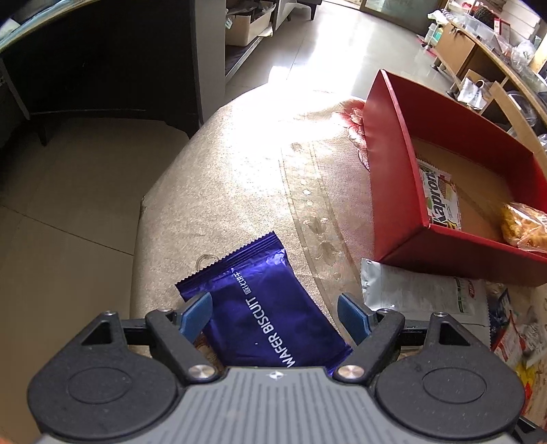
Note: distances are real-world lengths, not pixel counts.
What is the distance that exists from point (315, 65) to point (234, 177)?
842 millimetres

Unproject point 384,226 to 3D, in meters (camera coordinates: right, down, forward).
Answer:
(0.077, -0.008, 0.171)

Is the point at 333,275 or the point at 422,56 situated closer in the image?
the point at 333,275

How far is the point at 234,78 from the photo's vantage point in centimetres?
66.6

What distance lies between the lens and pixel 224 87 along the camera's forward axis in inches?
17.14

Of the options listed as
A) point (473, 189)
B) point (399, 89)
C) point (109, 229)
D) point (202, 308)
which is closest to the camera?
point (202, 308)

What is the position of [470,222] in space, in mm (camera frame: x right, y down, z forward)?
(201, -16, 206)

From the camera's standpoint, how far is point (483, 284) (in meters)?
0.170

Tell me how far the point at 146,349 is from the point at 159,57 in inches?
15.14

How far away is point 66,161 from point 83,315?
397 mm

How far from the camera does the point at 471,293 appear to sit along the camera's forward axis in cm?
16.3

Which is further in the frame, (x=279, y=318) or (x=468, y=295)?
(x=468, y=295)

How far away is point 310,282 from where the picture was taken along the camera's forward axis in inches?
6.61

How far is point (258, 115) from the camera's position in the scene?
8.93 inches

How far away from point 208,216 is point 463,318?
0.208 m

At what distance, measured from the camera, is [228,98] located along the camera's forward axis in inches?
24.38

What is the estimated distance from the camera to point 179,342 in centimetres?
7.4

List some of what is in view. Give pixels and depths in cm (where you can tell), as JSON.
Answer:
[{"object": "white wafer pack", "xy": [441, 198], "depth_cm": 19.1}, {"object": "red box", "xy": [393, 191], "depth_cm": 16.2}, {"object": "purple wafer biscuit packet", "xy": [263, 307], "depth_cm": 14.0}, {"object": "orange snack bag", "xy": [523, 225]}]
